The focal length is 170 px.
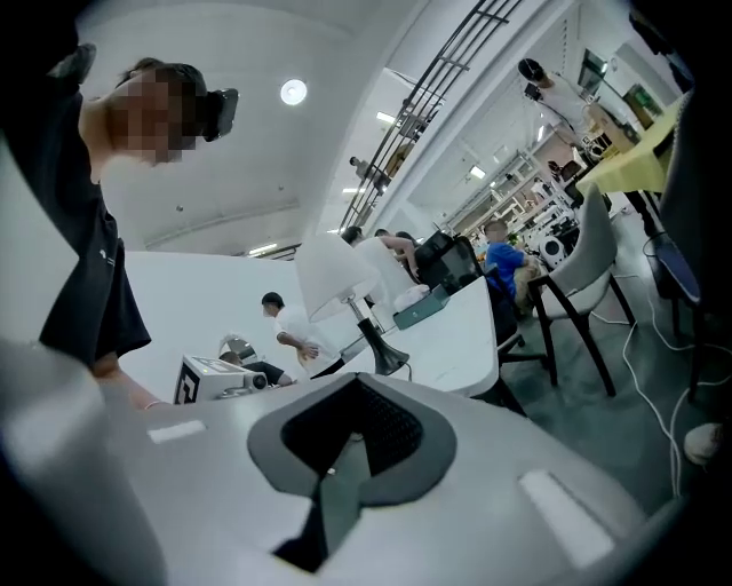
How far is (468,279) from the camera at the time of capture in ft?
3.806

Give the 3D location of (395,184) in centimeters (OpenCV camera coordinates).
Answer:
(59.8, -198.2, 294.5)

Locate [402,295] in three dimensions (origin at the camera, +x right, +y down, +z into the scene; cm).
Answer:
(17.2, 2.7, 76.1)

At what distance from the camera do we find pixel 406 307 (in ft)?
2.418

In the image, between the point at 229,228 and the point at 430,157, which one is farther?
the point at 229,228

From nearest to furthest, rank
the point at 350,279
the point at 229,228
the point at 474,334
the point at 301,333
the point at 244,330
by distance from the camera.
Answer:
the point at 474,334 → the point at 350,279 → the point at 301,333 → the point at 244,330 → the point at 229,228

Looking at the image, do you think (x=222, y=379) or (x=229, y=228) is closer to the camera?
(x=222, y=379)

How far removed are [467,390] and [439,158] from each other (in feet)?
10.866

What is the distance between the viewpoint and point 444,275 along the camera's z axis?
4.367 feet

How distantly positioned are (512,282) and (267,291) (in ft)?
8.794

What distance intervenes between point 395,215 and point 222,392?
3648mm

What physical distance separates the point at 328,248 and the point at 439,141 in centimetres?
308.9

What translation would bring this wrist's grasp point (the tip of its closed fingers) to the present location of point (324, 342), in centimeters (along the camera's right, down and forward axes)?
(-31.0, 37.6, 124.2)

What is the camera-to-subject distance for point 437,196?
3.290 m

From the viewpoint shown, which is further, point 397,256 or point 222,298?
point 222,298

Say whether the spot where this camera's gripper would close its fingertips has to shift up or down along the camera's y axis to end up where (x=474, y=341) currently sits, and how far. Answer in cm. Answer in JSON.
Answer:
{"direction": "down", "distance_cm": 2.5}

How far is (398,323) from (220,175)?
17.606 ft

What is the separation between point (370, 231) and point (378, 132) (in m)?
2.736

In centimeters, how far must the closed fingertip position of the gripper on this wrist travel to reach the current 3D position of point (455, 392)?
13.4

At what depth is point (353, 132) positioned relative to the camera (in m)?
3.405

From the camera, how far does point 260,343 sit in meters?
1.811

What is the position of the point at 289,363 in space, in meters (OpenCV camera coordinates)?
(-0.868, 0.869, 1.865)

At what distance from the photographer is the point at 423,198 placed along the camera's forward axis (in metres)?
3.192

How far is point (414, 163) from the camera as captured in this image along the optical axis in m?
2.508

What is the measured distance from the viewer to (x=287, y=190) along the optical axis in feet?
14.721

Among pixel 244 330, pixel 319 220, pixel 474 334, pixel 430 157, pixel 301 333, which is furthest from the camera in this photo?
pixel 319 220

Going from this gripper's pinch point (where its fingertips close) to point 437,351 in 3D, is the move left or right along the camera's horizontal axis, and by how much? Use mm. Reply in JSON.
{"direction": "right", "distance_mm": 142}
